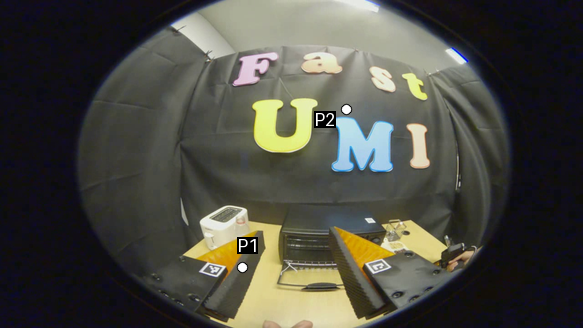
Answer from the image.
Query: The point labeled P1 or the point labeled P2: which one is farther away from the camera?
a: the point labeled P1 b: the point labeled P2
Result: b
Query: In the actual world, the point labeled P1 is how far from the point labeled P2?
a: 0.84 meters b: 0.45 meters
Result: a
